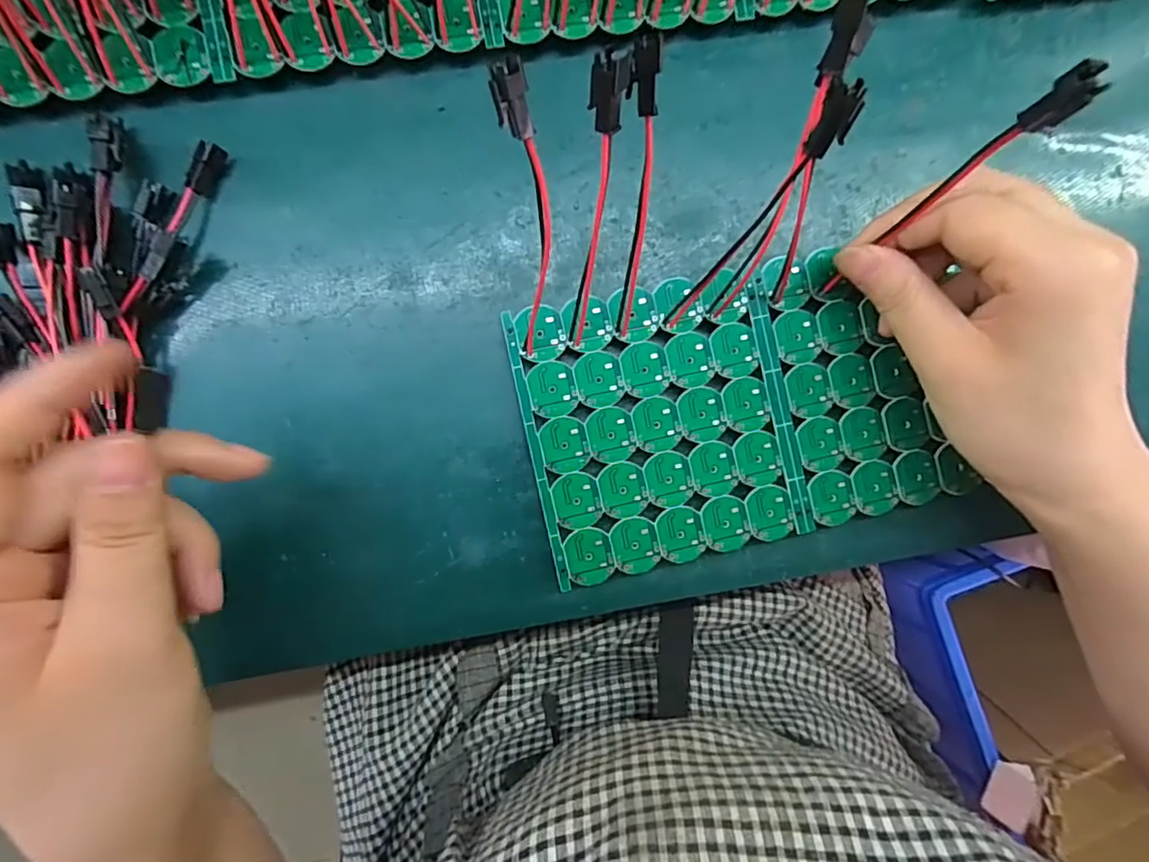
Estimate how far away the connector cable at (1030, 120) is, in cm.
18.6
